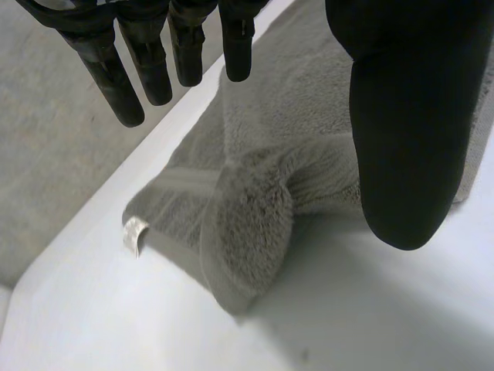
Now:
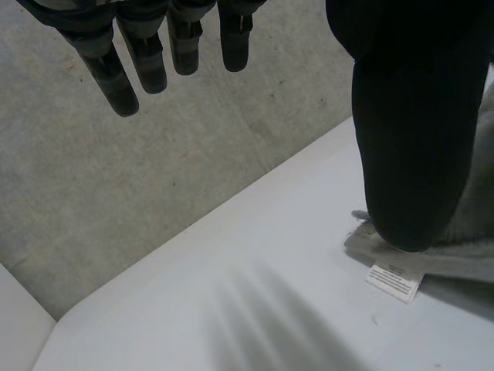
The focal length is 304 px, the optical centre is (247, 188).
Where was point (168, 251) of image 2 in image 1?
[109, 189]
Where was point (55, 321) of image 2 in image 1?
[11, 290]
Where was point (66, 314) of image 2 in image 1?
[20, 281]
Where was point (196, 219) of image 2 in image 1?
[129, 151]
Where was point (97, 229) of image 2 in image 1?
[20, 187]
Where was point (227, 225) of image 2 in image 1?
[162, 146]
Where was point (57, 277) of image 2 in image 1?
out of view
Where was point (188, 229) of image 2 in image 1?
[124, 163]
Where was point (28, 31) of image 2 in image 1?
out of view
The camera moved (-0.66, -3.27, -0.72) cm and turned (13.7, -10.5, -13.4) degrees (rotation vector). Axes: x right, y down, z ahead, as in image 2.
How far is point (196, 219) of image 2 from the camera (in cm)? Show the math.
In image 1: (129, 151)
Lens distortion: small
Without the rotation = (129, 151) rotated by (-13.7, 10.5, 13.4) degrees = (193, 205)
Disparity in y = 205 - 219 = -14 px
Pixels from centre = 205 - 188 = 17 px
Depth = (focal length * move down - pixels from centre * move ahead) / disparity = (304 * (-3.27) - 17 * (-0.72)) / (-14) = (-994.08 - (-12.24)) / (-14) = -981.84 / (-14) = 70.1 cm
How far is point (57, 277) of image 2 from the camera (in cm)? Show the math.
In image 1: out of view, so can't triangulate
Estimated depth: about 62.9 cm
